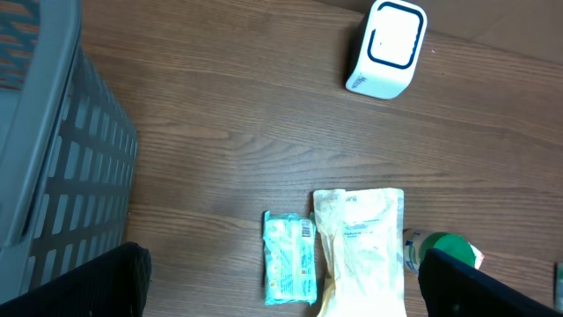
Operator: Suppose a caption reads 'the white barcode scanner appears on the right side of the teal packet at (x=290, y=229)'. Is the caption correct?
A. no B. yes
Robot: B
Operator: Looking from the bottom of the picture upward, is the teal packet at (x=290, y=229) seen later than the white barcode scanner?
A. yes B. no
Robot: B
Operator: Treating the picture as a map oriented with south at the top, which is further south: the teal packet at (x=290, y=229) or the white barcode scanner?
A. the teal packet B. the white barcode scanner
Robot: B
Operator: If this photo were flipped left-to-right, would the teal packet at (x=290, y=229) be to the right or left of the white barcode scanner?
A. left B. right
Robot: B
